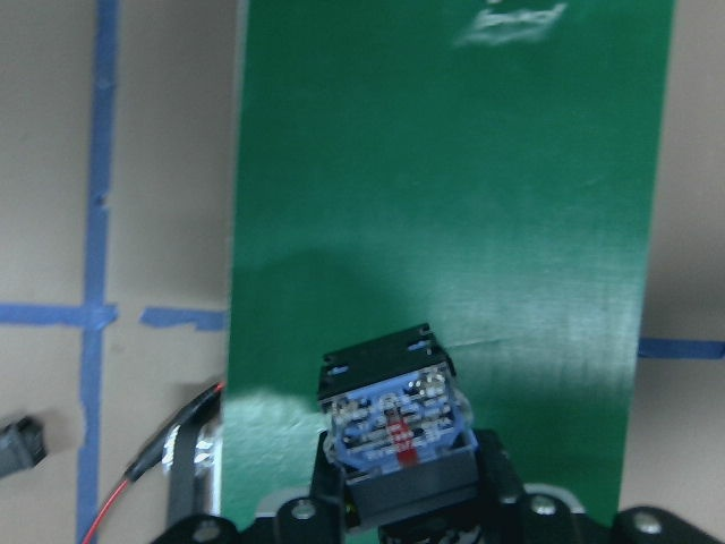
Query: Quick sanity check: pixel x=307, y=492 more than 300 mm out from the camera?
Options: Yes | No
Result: No
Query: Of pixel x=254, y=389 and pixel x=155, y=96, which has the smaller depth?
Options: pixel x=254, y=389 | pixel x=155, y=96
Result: pixel x=254, y=389
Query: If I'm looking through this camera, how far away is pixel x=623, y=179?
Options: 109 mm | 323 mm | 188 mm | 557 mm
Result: 188 mm
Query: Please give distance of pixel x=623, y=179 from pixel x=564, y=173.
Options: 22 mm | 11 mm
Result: 22 mm
